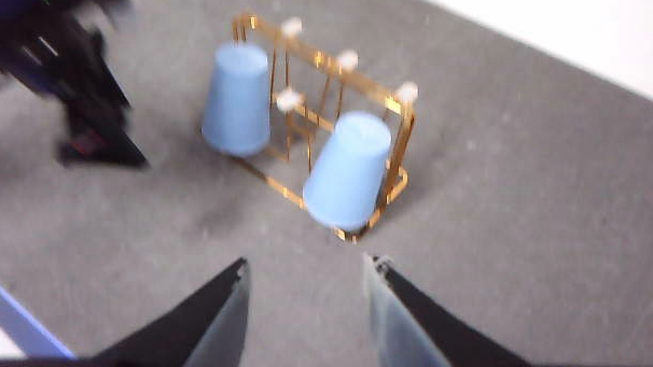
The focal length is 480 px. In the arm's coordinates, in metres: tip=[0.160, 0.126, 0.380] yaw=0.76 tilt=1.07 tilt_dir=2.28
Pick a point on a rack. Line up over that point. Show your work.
Rack: pixel (400, 135)
Going straight down, the gripper lands: below the picture
Gap right in the picture ≈ 0.113 m
Gap up in the picture ≈ 0.291 m
Picture right, in the arm's axes = (cos(yaw), sin(yaw)) = (cos(0.76), sin(0.76)) = (0.725, 0.689)
Picture up, in the arm's axes = (-sin(yaw), cos(yaw)) = (-0.689, 0.725)
Move = gap right × picture right + gap up × picture up = 0.113 × (0.725, 0.689) + 0.291 × (-0.689, 0.725) = (-0.119, 0.289) m
Target = tip + move = (0.160, 0.126) + (-0.119, 0.289) = (0.041, 0.415) m
Length of the move = √((-0.119)² + 0.289²) = 0.313 m
Lined up to begin with (within 0.02 m)? 0.313 ≥ 0.02, so no
